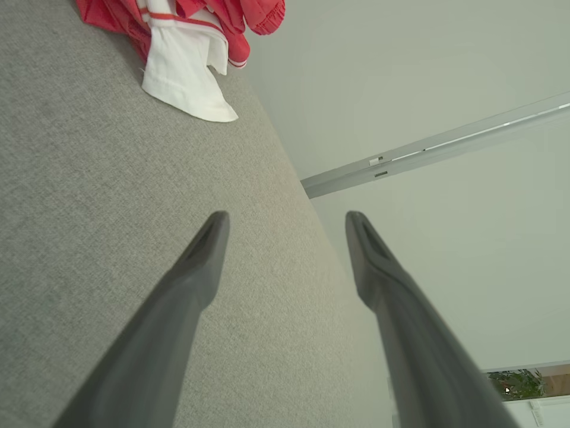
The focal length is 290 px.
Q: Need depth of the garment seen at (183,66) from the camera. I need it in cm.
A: Approximately 21.9 centimeters
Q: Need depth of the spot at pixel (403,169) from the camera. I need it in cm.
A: Approximately 80.6 centimeters
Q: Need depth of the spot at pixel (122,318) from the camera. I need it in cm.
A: Approximately 16.3 centimeters
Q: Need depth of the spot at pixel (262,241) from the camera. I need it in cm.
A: Approximately 31.2 centimeters
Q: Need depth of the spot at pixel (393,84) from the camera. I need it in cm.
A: Approximately 67.8 centimeters
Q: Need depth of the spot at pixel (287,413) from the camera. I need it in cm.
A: Approximately 28.0 centimeters
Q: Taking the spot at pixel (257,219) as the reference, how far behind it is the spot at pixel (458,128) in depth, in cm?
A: Approximately 40.4 centimeters
